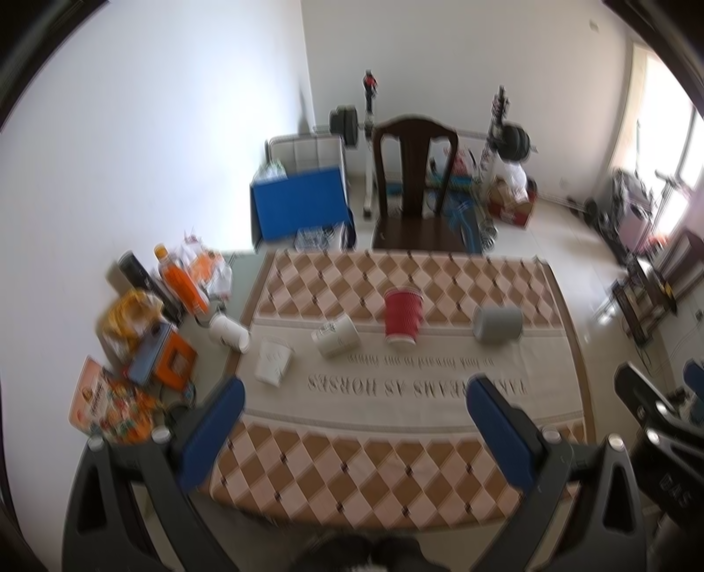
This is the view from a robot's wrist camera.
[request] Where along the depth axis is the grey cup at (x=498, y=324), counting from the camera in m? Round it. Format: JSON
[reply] {"answer_m": 0.53}
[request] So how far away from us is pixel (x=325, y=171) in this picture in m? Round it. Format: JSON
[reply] {"answer_m": 1.22}
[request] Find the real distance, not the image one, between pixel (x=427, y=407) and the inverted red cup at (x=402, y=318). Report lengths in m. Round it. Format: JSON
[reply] {"answer_m": 0.19}
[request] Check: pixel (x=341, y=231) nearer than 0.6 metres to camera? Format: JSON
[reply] {"answer": false}
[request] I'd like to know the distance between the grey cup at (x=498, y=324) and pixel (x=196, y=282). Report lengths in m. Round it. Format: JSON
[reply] {"answer_m": 0.81}
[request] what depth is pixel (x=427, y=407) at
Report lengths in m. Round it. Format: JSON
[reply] {"answer_m": 0.51}
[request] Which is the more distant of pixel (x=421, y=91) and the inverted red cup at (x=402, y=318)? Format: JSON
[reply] {"answer": "pixel (x=421, y=91)"}
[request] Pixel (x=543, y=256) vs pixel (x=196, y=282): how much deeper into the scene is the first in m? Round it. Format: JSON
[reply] {"answer_m": 1.05}
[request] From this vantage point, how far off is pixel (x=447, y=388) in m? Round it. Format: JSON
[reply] {"answer_m": 0.53}
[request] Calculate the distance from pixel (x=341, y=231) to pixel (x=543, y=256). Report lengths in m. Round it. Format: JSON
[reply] {"answer_m": 1.62}
